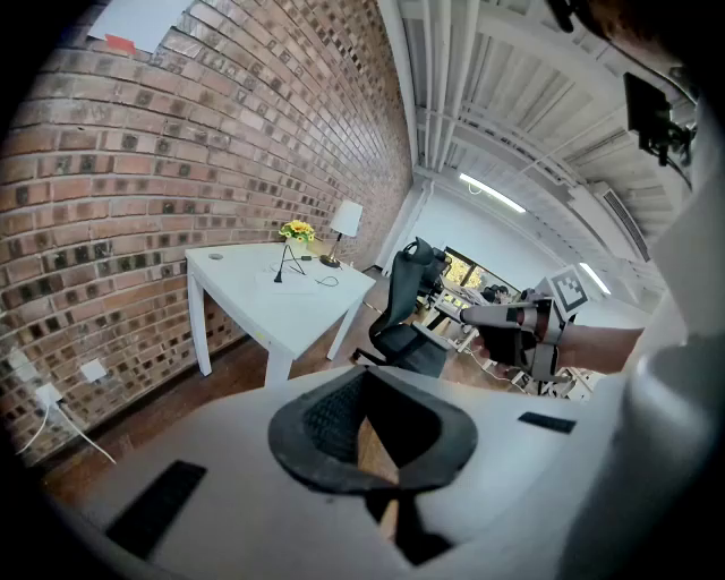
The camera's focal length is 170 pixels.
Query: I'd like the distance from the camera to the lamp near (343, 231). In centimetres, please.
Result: 88.2 cm
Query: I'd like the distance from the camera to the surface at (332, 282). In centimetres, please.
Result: 78.6 cm
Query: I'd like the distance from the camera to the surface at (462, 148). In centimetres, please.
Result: 215.6 cm
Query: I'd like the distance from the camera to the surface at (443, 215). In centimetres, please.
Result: 340.5 cm
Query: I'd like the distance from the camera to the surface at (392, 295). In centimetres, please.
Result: 104.3 cm
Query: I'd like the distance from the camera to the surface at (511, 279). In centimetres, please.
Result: 324.1 cm
